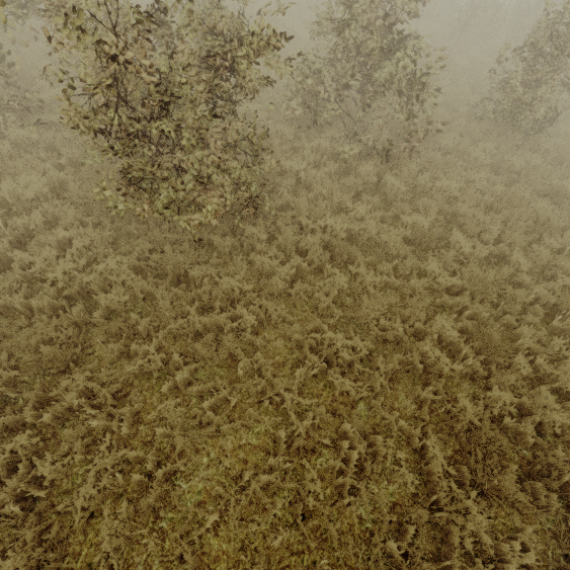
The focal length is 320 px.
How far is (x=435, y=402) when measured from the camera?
5.10 metres

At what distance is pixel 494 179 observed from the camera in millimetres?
8481

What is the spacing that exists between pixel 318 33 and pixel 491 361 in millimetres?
7748

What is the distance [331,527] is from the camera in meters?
3.84

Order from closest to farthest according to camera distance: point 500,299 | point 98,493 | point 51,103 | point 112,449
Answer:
point 98,493
point 112,449
point 500,299
point 51,103

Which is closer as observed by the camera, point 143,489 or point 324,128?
point 143,489

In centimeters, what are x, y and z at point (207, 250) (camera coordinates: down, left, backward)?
(-68, 151, -636)

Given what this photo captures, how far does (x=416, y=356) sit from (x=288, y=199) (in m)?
4.13

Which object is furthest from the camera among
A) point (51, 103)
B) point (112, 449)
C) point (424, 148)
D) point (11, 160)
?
point (424, 148)

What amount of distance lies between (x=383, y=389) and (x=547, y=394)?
257 cm

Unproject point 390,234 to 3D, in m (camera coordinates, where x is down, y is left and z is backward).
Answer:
(-1.02, -2.12, -6.39)

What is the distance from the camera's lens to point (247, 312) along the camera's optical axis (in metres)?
5.49

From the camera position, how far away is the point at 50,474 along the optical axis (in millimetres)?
3965

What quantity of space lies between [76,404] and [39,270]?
251 cm

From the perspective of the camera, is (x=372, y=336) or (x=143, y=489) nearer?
(x=143, y=489)

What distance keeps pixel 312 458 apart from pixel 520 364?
12.8 feet

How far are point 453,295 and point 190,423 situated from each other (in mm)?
5267

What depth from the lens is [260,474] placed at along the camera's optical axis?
4.06 m

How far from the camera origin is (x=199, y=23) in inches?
156

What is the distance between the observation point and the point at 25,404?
4444mm

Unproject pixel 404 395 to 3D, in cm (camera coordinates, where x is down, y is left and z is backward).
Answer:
(170, -186, -499)

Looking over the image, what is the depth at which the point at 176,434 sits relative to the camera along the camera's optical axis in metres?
4.09

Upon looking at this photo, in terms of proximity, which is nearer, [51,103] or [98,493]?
[98,493]
